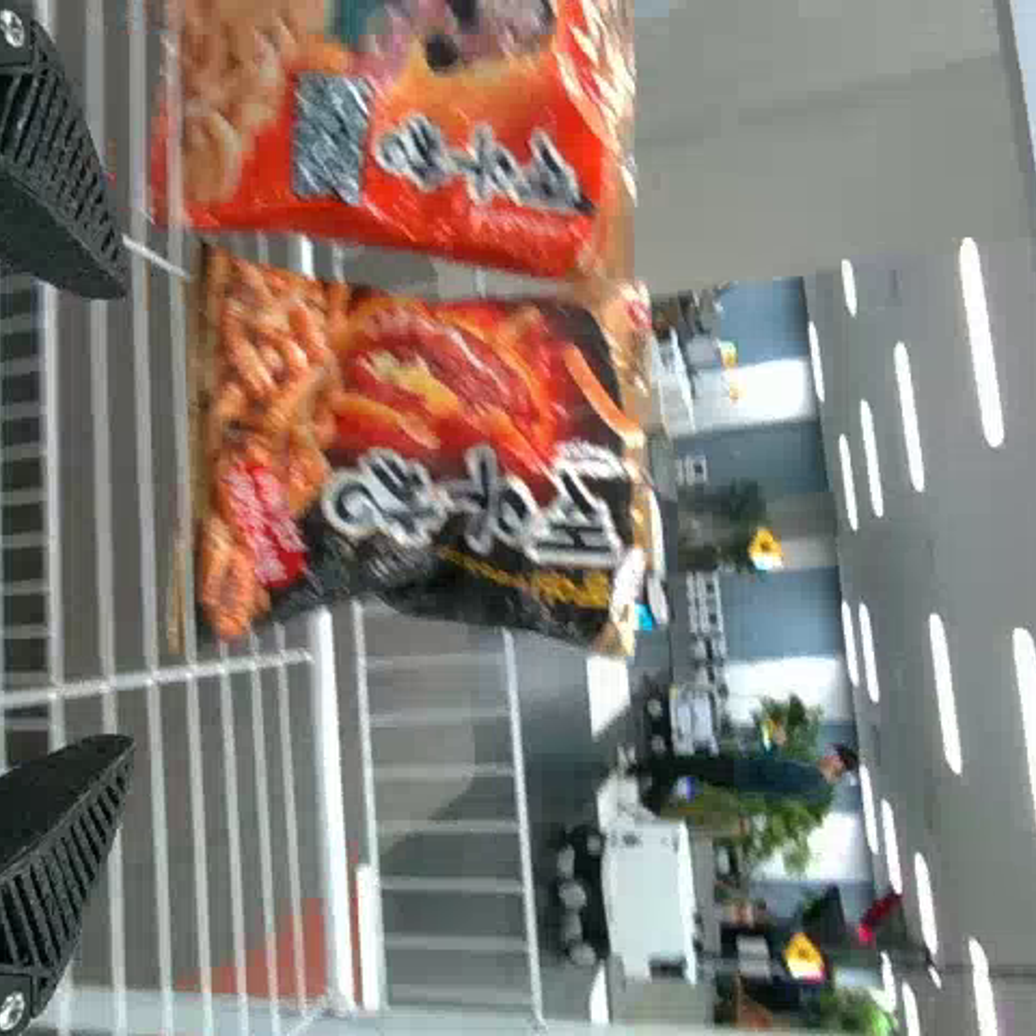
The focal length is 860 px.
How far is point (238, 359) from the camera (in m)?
0.35
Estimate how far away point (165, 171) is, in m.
0.37
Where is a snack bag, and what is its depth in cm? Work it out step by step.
Position in the image: (445, 128)
Edge pixels: (182, 138), (622, 138)
Span in pixels = 622 − 182 = 440 px
True span ≈ 19.1 cm
Depth = focal length × true span ÷ span in pixels = 860 × 19.1 ÷ 440 = 37.3 cm
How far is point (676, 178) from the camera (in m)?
1.60
